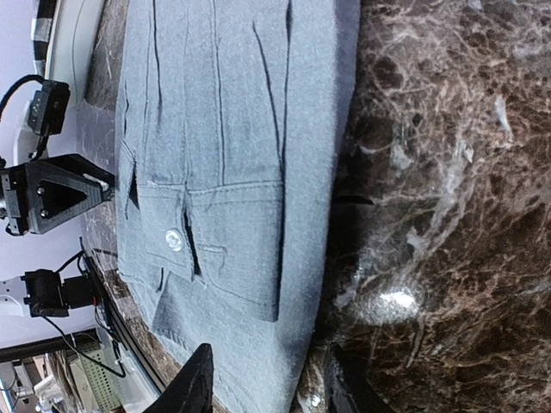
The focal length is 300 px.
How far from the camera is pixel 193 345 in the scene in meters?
0.16

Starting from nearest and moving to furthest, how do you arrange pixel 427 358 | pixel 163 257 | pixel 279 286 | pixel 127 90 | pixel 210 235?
pixel 427 358 < pixel 279 286 < pixel 210 235 < pixel 163 257 < pixel 127 90

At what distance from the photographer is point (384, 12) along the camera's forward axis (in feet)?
0.23

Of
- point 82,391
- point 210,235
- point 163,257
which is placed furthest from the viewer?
point 82,391

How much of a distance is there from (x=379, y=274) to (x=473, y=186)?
38 mm

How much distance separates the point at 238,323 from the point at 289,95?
0.10 meters

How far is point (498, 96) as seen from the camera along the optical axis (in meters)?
0.05

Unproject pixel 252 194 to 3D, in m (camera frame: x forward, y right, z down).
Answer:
(0.103, -0.005, -0.005)

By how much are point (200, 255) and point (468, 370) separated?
11.6cm

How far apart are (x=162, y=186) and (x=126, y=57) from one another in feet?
0.45

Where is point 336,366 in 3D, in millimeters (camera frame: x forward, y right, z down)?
(78, 21, 48)

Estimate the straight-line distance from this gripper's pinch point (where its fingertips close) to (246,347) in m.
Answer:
0.04

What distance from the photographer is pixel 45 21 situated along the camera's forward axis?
283 mm

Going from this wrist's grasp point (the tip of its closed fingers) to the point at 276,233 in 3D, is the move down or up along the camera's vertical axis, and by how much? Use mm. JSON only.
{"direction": "up", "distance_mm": 43}

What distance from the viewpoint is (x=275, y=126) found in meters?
0.10

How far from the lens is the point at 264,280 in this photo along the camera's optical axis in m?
0.10

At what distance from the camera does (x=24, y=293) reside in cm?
38.1

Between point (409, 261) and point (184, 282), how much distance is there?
121 mm

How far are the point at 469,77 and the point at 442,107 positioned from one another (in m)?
0.01

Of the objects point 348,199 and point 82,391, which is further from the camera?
point 82,391

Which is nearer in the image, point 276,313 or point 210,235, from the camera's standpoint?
point 276,313

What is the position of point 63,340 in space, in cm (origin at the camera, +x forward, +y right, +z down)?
(63.0, -57.2, 37.3)

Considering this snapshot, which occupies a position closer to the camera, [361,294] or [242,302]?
[361,294]

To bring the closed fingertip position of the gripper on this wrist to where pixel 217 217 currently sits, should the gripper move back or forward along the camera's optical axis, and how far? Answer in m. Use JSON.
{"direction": "forward", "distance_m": 0.024}

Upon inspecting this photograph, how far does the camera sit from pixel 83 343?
26.38 inches

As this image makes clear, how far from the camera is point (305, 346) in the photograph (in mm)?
98

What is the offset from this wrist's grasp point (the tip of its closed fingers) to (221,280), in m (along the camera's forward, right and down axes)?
(0.028, -0.020, -0.021)
